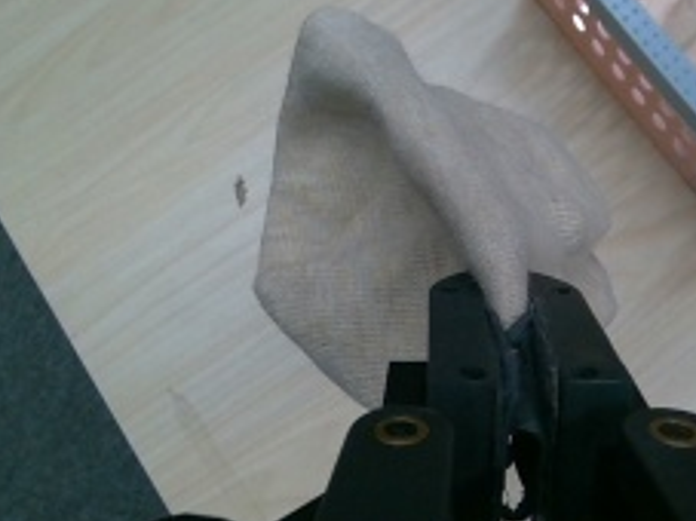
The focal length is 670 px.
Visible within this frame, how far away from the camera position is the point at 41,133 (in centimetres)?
37.6

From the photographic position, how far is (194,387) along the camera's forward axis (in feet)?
1.09

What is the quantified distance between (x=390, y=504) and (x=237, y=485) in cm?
27.7

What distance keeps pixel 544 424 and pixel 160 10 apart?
352 millimetres

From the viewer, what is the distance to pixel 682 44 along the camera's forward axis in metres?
0.30

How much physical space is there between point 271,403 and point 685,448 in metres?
0.27

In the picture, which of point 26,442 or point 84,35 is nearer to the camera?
point 84,35

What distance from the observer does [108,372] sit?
34.3cm

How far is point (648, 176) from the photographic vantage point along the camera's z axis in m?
0.31

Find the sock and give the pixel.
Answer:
(430,216)

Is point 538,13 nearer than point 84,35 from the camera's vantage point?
Yes

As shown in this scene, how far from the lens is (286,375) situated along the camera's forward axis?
32.5 centimetres

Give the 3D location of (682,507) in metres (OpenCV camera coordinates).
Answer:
(0.031, 0.023, 0.056)

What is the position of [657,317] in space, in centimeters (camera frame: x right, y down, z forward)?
(14.5, 2.6, 29.3)

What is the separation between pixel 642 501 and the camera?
0.206 ft

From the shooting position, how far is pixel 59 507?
978mm
